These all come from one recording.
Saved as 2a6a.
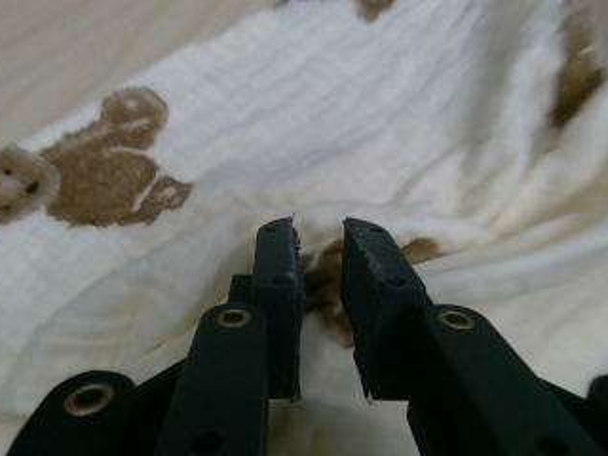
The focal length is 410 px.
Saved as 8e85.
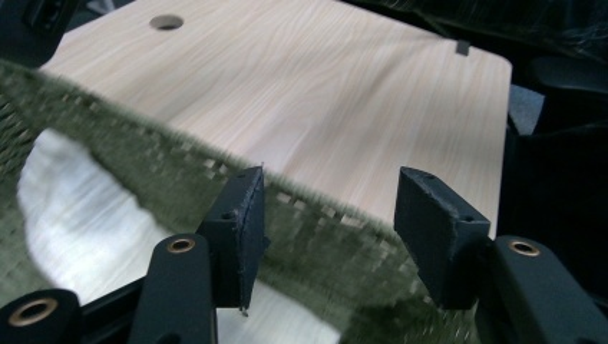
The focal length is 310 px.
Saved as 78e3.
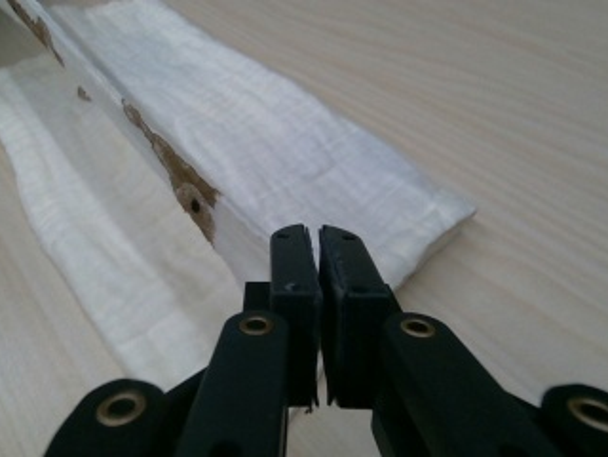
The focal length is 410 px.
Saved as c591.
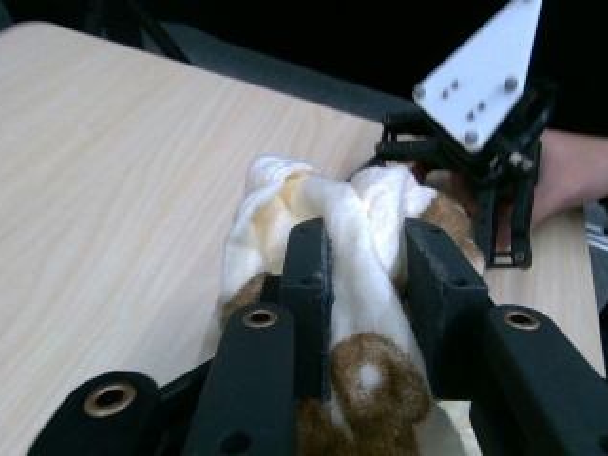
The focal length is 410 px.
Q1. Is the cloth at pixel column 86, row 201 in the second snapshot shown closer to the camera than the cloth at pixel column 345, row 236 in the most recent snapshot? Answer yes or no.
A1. No.

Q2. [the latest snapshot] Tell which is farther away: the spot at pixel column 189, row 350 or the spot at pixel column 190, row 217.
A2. The spot at pixel column 190, row 217.

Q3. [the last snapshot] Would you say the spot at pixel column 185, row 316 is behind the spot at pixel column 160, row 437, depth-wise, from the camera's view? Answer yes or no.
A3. Yes.

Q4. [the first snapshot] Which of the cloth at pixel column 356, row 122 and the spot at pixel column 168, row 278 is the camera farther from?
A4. The cloth at pixel column 356, row 122.

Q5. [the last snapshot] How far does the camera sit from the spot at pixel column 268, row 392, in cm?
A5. 5.5 centimetres.

